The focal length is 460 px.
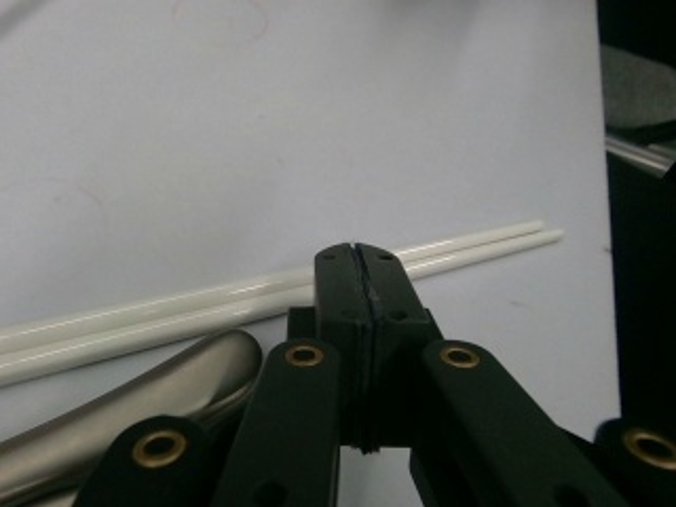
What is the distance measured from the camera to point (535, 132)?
19.1 cm

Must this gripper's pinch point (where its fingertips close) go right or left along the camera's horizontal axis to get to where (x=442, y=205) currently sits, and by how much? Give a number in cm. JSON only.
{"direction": "right", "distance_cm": 3.3}

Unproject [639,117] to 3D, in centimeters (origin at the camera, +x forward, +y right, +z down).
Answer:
(131.3, 83.5, -37.9)

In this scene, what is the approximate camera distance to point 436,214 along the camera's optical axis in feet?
0.518

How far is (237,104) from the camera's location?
16.8cm

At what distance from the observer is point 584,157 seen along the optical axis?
188 millimetres

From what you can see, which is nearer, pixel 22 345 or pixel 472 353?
pixel 472 353

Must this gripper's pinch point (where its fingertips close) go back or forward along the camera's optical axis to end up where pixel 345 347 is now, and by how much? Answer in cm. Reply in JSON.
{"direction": "back", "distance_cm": 4.0}

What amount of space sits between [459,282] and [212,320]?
76 mm

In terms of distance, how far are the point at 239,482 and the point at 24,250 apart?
11.1 cm

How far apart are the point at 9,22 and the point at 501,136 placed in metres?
0.196

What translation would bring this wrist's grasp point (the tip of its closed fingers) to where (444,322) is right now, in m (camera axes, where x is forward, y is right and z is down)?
(0.023, 0.028, 0.013)

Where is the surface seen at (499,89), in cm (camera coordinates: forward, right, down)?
(20.1, 6.9, -7.1)

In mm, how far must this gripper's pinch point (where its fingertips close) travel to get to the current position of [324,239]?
33

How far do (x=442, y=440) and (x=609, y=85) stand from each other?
63.11 inches

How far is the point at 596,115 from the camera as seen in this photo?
205 millimetres

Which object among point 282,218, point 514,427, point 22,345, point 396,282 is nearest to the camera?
point 514,427

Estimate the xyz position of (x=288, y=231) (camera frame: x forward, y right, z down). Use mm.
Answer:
(143, -16, -7)

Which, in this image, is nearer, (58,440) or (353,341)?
(353,341)

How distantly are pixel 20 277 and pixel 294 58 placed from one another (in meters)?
0.130

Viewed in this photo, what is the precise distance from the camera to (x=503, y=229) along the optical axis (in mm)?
160

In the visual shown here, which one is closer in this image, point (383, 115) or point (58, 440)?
point (58, 440)

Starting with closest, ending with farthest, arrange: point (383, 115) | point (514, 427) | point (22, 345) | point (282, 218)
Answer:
point (514, 427) < point (22, 345) < point (282, 218) < point (383, 115)

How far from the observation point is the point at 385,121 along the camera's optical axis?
0.178 meters

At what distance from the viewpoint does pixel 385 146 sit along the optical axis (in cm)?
17.0

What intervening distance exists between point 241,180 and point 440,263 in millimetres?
69

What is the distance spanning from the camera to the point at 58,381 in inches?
4.23
